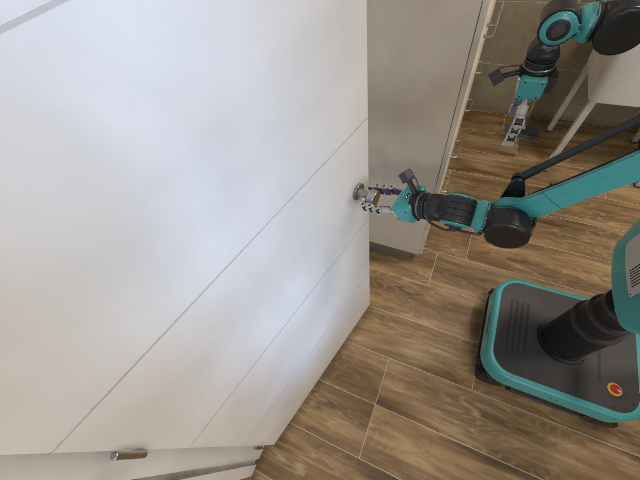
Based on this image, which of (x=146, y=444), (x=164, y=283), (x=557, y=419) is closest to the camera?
(x=164, y=283)

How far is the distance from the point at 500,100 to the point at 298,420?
2.574 metres

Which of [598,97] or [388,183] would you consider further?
[598,97]

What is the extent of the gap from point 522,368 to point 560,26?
121.3cm

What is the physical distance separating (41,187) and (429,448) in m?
1.625

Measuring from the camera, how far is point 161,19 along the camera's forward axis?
1.010 ft

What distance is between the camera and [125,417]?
1.748 feet

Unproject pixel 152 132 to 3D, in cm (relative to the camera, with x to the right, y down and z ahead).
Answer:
(-18.8, -12.0, 35.1)

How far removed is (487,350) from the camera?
1339 millimetres

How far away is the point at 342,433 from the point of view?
1447 millimetres

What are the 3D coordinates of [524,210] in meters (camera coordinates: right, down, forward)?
(0.406, -0.059, 0.622)

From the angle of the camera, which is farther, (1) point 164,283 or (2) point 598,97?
(2) point 598,97

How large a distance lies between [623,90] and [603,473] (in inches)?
68.17

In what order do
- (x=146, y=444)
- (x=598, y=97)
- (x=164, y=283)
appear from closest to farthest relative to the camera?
(x=164, y=283) → (x=146, y=444) → (x=598, y=97)

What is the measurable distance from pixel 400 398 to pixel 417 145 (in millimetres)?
1153

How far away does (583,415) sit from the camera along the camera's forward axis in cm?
130.1

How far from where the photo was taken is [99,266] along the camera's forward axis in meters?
0.373

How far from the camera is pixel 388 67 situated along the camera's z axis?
977 millimetres

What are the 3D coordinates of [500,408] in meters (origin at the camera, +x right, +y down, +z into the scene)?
(0.815, 0.761, 1.416)

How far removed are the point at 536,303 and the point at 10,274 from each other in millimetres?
1704

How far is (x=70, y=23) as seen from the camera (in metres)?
0.257

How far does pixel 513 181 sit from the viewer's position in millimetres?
625
